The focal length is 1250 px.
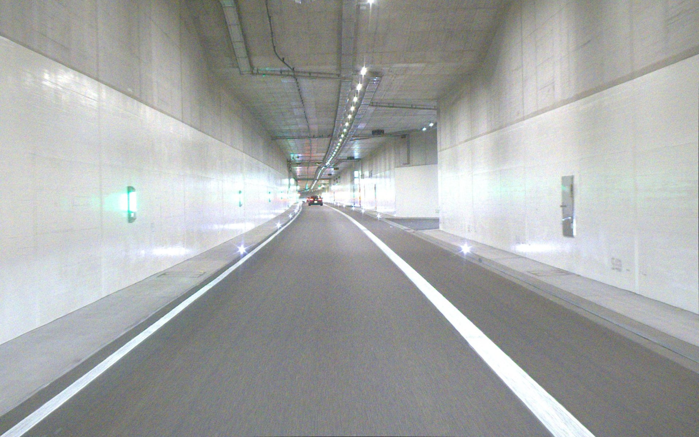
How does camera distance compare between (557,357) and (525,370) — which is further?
(557,357)

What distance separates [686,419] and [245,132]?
116ft

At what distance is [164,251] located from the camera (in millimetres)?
22384

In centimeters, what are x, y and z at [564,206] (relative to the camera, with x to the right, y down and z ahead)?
(423, -15, 2427)

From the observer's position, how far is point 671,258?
53.8 feet

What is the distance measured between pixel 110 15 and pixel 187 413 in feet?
34.0

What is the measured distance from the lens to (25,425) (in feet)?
26.7

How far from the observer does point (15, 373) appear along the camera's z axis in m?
10.3

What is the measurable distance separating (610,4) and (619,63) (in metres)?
1.03

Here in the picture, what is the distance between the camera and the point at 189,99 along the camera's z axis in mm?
26705

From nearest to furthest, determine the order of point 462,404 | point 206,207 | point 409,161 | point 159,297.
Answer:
point 462,404
point 159,297
point 206,207
point 409,161

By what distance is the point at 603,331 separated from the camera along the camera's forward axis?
43.8ft

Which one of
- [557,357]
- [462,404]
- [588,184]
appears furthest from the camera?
[588,184]

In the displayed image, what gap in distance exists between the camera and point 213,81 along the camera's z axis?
32.1 m

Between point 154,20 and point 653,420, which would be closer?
point 653,420

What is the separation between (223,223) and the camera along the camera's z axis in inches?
1316

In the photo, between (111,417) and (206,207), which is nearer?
(111,417)

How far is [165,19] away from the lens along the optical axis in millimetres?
23566

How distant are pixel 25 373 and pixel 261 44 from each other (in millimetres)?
22656

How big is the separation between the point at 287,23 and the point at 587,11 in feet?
35.4

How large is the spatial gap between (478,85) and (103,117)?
888 inches

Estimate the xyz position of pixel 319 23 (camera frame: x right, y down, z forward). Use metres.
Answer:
(-0.68, -4.64, 30.61)

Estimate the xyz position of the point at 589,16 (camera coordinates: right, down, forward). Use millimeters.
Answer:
(4124, -3348, 21242)
